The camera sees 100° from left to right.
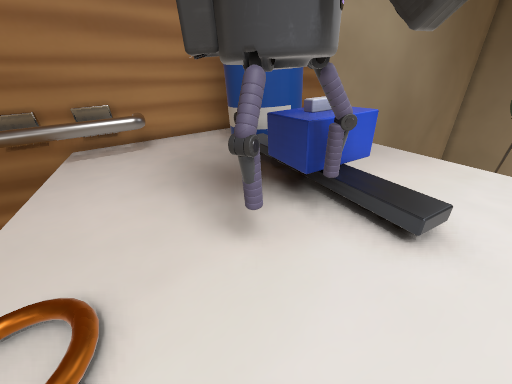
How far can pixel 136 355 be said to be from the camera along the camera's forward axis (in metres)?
0.11

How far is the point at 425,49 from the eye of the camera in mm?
1016

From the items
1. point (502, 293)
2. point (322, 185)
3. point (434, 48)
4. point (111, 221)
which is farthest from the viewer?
point (434, 48)

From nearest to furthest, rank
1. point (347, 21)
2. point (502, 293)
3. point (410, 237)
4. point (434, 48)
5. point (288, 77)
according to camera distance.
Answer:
point (502, 293), point (410, 237), point (288, 77), point (347, 21), point (434, 48)

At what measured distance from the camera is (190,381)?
10.1 cm

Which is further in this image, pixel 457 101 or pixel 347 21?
pixel 457 101

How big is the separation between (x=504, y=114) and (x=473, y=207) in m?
1.61

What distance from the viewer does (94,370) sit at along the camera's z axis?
107 mm

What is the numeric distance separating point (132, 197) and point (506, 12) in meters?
1.92

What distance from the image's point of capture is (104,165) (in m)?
0.39

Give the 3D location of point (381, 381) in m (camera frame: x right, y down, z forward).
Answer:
(0.057, 0.086, 0.097)

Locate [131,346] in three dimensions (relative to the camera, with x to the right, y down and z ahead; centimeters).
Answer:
(-6.7, 8.4, 11.6)

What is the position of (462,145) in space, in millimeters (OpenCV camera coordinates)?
(1353, -305, 1402)

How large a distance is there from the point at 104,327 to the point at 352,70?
3.485 ft

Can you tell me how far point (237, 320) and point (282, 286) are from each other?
0.04 metres

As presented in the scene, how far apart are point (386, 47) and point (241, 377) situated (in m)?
1.21

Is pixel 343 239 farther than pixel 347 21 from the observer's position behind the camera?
No

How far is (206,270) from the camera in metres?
0.16

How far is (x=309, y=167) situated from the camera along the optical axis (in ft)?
0.72

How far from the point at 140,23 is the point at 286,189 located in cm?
47.7

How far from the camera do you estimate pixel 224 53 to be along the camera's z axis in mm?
137

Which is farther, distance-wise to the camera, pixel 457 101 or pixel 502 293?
pixel 457 101

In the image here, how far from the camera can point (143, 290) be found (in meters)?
0.15
